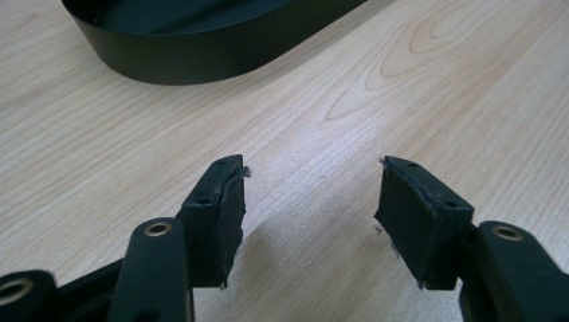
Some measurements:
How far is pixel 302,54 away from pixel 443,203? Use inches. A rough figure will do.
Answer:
Best guess: 5 in.
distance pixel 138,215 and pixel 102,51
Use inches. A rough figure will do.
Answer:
Looks like 4 in.
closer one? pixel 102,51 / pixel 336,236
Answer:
It's pixel 336,236.
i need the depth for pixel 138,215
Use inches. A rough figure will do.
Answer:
It's roughly 5 in from the lens.
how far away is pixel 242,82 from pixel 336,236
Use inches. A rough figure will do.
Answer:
The distance is about 4 in.
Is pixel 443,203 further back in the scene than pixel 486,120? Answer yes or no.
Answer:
no
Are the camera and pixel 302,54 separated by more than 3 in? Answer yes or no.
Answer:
yes
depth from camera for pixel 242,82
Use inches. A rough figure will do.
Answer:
About 6 in.
